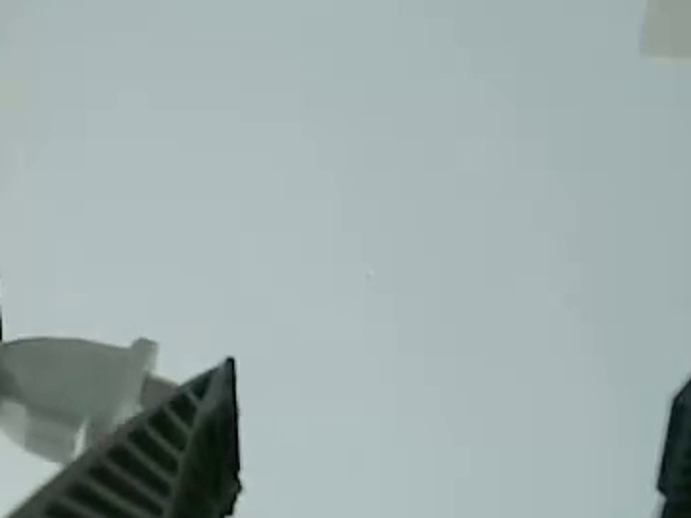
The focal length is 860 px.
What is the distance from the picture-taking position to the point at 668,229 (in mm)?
463

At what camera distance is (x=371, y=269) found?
0.570m

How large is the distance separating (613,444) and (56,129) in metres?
0.503

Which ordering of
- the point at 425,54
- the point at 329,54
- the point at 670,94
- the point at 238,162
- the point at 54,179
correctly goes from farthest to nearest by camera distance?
the point at 54,179 → the point at 238,162 → the point at 329,54 → the point at 425,54 → the point at 670,94

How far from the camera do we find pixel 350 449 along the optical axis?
0.603 metres

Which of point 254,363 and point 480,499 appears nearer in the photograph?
point 480,499

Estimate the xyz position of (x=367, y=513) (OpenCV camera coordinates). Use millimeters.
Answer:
(15, 175, 603)

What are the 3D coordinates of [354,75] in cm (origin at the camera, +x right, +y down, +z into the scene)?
(0.6, -11.8, 55.6)

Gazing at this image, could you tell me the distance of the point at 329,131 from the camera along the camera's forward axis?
57.4 centimetres

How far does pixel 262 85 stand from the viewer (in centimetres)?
59.8

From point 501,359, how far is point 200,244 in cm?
24.9

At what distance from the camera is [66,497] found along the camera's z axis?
9.4 centimetres

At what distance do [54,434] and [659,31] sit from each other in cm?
40.7

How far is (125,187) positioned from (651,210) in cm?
40.6

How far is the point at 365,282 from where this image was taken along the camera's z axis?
57.5cm

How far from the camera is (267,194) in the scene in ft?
2.002

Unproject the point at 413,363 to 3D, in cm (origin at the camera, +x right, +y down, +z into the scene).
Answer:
(4.4, 6.8, 56.4)

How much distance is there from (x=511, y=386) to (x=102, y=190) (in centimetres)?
37.0

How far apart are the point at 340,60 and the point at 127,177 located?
22.1 cm

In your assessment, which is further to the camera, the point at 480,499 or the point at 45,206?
the point at 45,206

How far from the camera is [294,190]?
0.596m

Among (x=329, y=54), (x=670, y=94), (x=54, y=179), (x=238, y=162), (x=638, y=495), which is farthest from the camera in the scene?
(x=54, y=179)

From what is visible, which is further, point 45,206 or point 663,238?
point 45,206
